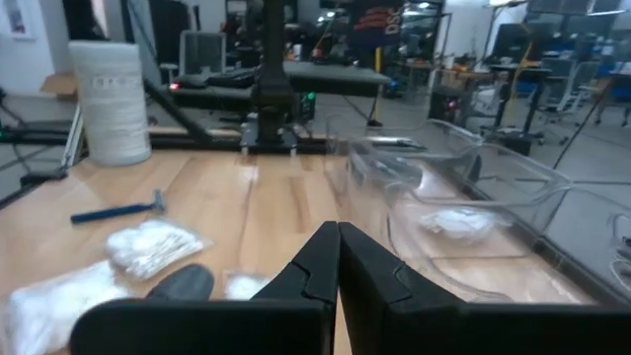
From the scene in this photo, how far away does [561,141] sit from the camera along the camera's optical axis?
464.8 cm

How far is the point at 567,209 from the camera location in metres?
0.423

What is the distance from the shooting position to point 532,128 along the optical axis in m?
4.801

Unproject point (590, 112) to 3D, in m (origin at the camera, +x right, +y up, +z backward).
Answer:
(4.213, 1.001, -5.027)

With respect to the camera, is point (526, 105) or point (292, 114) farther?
point (526, 105)

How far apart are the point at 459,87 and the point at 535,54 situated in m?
1.045

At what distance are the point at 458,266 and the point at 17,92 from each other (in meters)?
6.439

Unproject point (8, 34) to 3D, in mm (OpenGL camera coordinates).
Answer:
(-4282, 1988, -4492)

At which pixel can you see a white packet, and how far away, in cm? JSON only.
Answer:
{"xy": [451, 221], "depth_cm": 44.5}

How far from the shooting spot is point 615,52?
15.481ft

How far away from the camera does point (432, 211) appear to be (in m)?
0.524

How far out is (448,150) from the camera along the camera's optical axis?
714 millimetres

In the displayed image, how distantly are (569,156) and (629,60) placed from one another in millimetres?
2075

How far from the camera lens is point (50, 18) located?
4.705 metres

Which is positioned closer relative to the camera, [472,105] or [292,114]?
[292,114]

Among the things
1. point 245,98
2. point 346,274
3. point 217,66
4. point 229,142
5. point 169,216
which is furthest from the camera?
point 217,66

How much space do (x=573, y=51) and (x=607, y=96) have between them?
3.566 feet

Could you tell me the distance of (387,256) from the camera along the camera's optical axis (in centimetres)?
7.8
